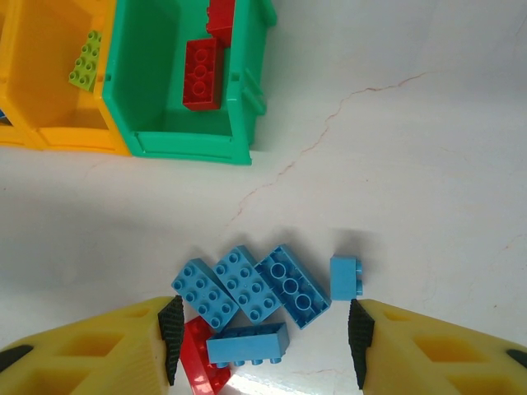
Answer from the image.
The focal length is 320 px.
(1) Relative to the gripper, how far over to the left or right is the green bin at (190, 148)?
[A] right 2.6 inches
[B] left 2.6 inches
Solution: B
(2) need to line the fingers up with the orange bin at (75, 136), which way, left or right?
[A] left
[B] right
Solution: A
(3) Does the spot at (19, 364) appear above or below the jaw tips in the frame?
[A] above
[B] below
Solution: B
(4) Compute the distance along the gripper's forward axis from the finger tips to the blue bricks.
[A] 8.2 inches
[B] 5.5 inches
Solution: B
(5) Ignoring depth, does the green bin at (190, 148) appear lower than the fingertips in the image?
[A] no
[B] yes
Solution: A
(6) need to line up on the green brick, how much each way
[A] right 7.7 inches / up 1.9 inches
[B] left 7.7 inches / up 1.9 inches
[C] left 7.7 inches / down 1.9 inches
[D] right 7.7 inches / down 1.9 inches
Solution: B
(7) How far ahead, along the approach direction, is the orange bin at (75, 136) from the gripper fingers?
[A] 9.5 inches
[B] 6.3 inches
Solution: A
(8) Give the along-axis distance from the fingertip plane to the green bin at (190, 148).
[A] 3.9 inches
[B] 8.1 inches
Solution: B
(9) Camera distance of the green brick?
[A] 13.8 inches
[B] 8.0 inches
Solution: A
